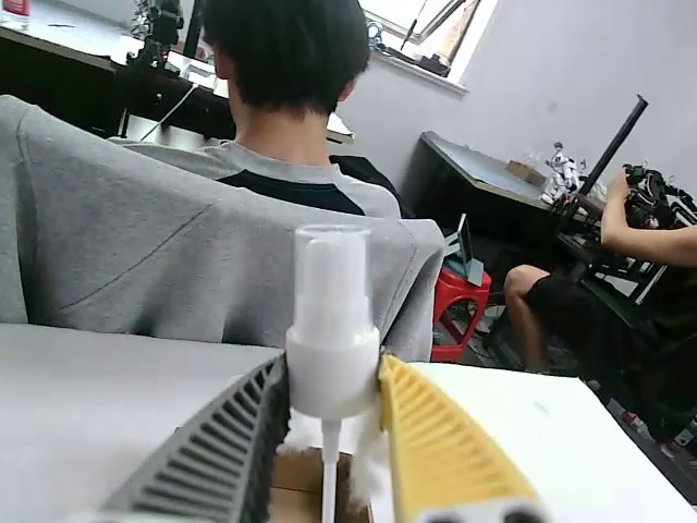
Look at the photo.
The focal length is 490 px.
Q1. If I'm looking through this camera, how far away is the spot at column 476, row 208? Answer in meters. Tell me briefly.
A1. About 2.42 m.

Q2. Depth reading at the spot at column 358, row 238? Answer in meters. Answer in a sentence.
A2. I'd estimate 0.12 m.

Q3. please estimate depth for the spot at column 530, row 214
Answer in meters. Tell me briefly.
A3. Maybe 2.47 m.

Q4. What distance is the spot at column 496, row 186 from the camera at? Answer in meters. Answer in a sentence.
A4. The depth is 2.19 m.

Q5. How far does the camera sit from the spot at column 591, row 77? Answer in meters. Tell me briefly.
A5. Depth: 2.72 m.

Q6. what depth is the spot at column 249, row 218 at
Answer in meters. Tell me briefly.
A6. Maybe 0.46 m.

